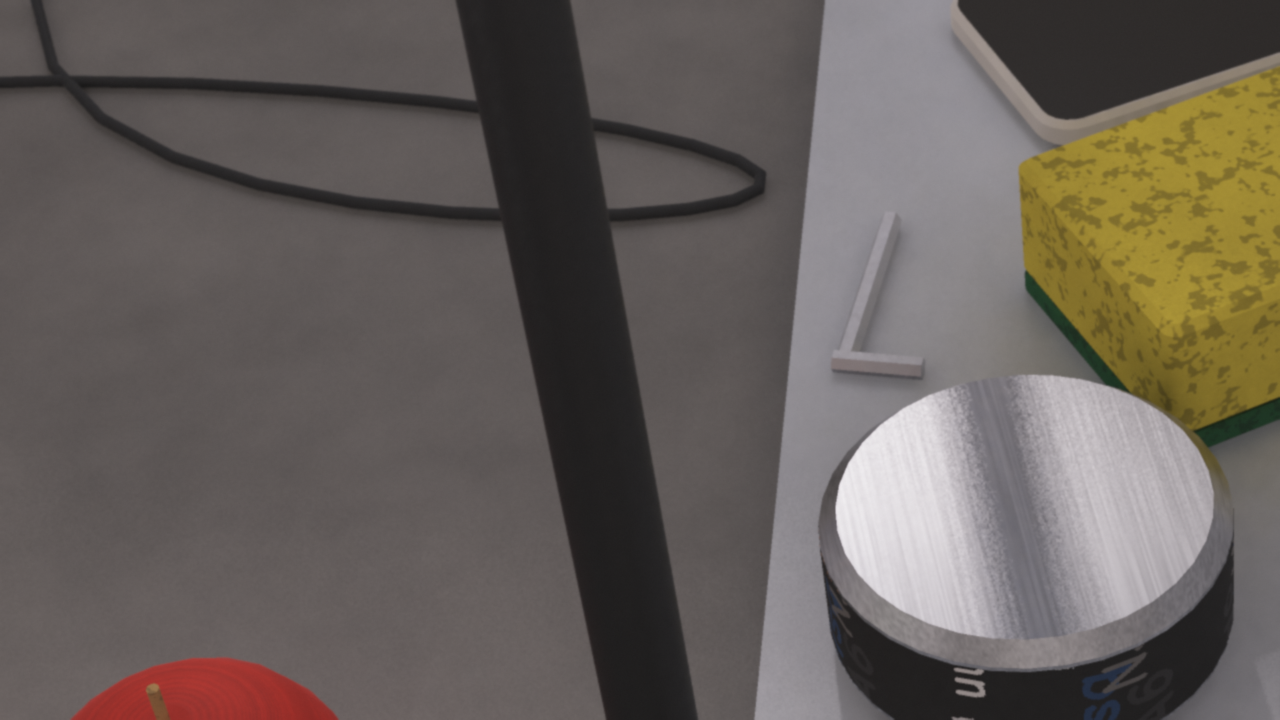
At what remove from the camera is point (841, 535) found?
0.599 meters

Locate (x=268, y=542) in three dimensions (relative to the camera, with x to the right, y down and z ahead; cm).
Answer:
(-8.7, 4.3, 68.8)

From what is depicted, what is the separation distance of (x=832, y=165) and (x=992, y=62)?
0.052 m

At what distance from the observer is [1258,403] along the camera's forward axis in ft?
2.134

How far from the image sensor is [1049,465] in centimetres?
60.7

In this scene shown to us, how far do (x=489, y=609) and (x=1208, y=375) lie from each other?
0.169 metres

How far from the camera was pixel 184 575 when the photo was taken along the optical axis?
0.684 meters

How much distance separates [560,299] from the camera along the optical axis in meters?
0.413

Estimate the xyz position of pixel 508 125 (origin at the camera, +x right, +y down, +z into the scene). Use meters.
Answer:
(-0.018, -0.032, 0.393)

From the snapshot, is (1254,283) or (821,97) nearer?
(1254,283)

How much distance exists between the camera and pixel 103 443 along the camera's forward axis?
722 mm

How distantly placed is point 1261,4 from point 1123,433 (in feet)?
0.641

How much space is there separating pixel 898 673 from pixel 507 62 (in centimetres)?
23.7

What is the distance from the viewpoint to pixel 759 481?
2.237ft

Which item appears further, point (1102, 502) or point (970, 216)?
point (970, 216)

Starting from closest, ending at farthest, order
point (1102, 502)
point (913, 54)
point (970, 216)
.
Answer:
point (1102, 502), point (970, 216), point (913, 54)

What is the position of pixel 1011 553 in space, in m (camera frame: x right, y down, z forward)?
(0.075, 0.039, 0.589)

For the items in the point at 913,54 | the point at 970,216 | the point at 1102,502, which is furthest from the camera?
the point at 913,54

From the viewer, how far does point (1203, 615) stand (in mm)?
584

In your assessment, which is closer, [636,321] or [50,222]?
[636,321]

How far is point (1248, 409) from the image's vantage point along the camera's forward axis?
0.653 meters

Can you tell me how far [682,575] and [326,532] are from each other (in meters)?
0.088

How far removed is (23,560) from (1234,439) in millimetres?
284
